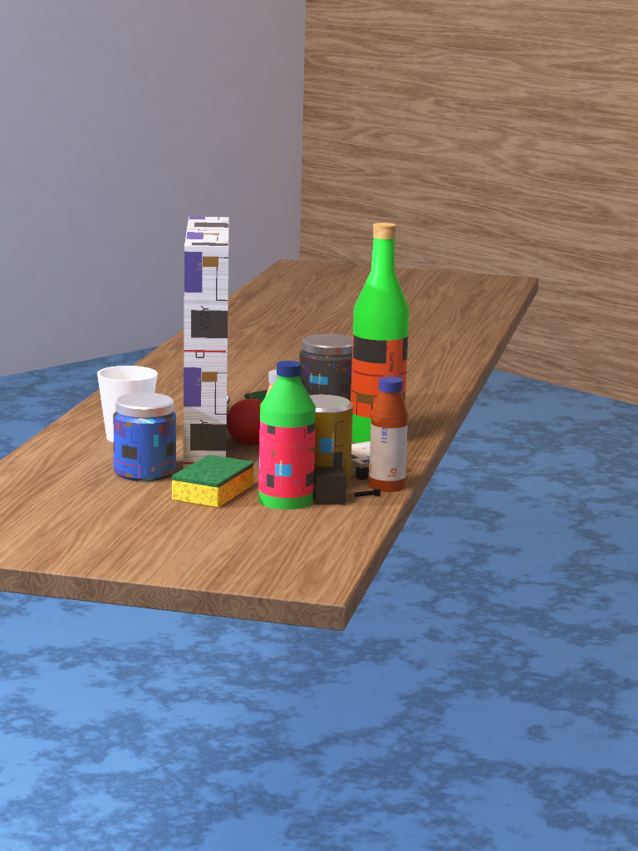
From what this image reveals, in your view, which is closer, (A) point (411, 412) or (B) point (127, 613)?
(A) point (411, 412)

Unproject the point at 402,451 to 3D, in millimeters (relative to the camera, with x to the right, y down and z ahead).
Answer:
(105, 33, 2241)

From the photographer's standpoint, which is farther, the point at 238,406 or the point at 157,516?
the point at 238,406

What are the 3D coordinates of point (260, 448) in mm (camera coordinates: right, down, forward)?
(-72, 28, 2175)

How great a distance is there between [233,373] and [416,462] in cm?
52.0

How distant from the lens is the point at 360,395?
2.429 meters

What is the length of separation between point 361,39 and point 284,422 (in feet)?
15.140

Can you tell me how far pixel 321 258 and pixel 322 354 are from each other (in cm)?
438.7

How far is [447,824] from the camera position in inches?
124.66

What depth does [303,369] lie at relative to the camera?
8.372 feet

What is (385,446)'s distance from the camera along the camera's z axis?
2232mm

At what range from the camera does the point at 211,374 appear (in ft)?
7.483

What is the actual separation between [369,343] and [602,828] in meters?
1.212

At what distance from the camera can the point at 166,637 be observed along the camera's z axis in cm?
394.1

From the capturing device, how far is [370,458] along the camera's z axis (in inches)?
88.80

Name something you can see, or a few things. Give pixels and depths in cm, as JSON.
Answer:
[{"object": "box", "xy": [205, 337], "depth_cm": 226.7}, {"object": "jar", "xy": [144, 436], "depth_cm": 224.0}]

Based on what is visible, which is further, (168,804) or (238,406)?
(168,804)

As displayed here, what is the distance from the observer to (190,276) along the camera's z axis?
2.244 metres
